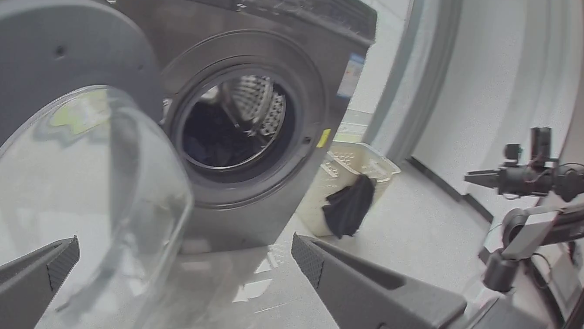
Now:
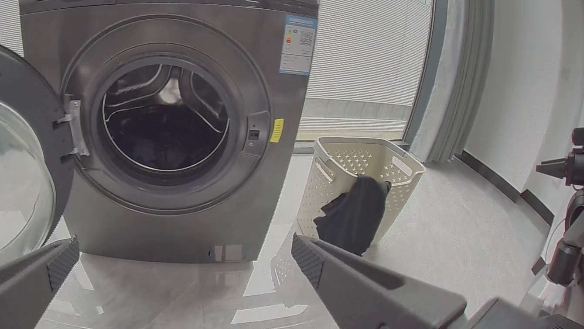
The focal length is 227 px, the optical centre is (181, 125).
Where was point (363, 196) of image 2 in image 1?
[361, 190]
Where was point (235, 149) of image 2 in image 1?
[291, 152]
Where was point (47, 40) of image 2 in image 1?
[151, 28]
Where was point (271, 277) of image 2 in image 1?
[286, 258]
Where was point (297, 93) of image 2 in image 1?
[342, 111]
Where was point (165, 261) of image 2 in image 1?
[200, 252]
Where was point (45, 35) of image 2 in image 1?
[150, 22]
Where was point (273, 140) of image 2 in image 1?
[318, 145]
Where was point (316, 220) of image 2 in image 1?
[323, 208]
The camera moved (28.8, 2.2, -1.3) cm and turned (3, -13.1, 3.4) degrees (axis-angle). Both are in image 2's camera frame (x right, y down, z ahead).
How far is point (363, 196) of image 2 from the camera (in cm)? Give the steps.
In image 1: (361, 190)
Lens distortion: too large to triangulate
Depth by eye ≈ 49.5 cm
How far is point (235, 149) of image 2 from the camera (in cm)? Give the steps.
In image 1: (291, 152)
Lens distortion: too large to triangulate
Depth by eye ≈ 48.1 cm
